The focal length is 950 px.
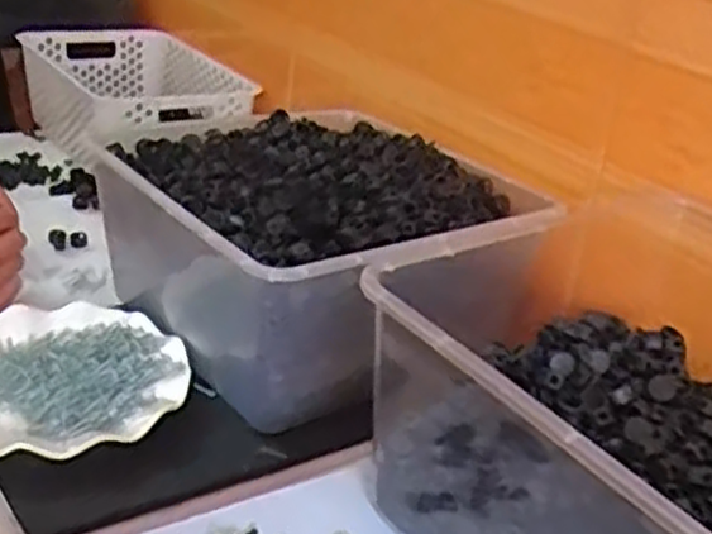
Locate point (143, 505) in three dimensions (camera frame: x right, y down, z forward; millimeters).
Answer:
(-133, 150, 602)

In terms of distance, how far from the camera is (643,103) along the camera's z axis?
66.0 centimetres

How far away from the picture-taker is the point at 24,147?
1153 mm

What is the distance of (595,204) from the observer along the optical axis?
2.408 feet

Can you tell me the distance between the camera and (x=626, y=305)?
0.711 metres

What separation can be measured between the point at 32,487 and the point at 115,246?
30.5 cm

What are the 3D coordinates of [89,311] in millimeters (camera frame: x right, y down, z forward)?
(-213, 36, 764)

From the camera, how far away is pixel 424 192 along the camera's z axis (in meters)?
0.733

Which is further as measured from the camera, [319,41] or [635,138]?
[319,41]

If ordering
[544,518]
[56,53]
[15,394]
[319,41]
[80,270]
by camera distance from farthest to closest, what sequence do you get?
[56,53] → [319,41] → [80,270] → [15,394] → [544,518]

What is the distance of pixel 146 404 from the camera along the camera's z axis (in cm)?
66.2

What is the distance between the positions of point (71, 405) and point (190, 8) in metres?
0.920

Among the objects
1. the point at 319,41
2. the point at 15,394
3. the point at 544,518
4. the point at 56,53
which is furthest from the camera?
the point at 56,53

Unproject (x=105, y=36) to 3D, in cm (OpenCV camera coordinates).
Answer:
(-33.0, -30.4, 126.3)

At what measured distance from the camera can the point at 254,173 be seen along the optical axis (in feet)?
2.596

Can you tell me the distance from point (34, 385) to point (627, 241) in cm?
43.7

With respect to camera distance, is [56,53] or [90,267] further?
[56,53]

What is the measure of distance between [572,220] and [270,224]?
23.9cm

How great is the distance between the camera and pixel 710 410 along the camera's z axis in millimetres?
589

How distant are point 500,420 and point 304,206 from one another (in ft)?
0.872

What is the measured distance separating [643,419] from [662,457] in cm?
2.8

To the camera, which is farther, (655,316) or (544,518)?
(655,316)

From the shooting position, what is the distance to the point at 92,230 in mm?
977
